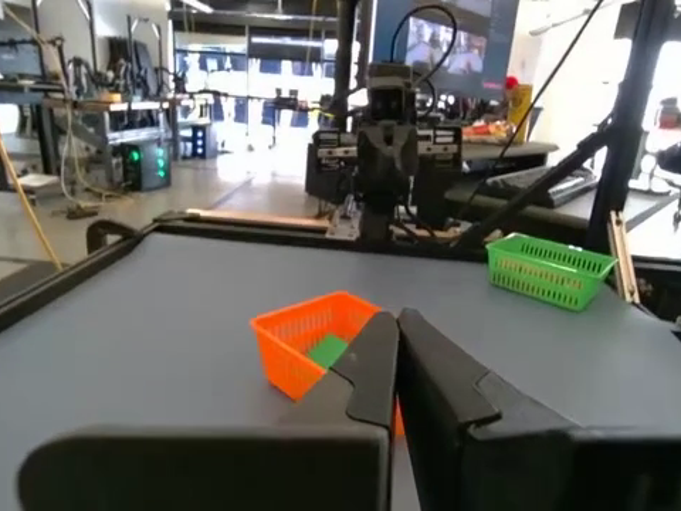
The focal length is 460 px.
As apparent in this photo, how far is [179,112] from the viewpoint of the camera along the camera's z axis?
191.48 inches

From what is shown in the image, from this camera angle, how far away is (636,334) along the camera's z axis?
1.749 feet

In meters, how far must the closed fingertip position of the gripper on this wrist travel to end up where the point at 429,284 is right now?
0.55

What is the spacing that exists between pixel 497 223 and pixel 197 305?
474 millimetres

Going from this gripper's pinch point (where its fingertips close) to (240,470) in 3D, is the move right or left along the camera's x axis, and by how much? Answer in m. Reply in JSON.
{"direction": "left", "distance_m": 0.020}

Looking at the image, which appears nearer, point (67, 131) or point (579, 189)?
point (579, 189)

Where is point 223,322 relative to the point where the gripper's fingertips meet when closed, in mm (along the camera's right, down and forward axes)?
(-139, 53, 390)

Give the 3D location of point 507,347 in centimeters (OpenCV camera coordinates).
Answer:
(18.0, 9.9, 48.9)

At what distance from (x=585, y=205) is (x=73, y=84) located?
4483mm

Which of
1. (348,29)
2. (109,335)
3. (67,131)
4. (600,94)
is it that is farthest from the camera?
(67,131)

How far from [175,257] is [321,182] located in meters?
0.26

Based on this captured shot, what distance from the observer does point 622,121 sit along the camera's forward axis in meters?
0.67

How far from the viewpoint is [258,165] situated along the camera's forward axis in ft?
16.59

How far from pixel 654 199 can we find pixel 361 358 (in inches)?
46.57

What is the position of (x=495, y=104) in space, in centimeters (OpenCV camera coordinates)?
(49.2, -47.8, 144.1)

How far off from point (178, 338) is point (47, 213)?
3833 millimetres

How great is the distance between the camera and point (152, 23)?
173.65 inches

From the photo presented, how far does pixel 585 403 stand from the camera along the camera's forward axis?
0.40m

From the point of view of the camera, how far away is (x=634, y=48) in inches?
25.46

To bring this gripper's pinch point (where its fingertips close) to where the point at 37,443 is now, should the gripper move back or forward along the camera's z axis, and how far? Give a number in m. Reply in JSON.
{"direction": "forward", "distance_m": 0.212}

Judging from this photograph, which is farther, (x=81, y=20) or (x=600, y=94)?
(x=81, y=20)

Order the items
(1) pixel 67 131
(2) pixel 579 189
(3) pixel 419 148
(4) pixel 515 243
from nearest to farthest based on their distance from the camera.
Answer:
1. (3) pixel 419 148
2. (4) pixel 515 243
3. (2) pixel 579 189
4. (1) pixel 67 131

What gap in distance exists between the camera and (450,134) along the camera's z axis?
56.5 cm

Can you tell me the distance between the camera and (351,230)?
2.591ft

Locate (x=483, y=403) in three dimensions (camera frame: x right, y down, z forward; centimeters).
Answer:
(2.0, 2.1, 6.3)

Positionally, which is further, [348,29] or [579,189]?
[348,29]

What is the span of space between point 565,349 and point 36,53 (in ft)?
15.12
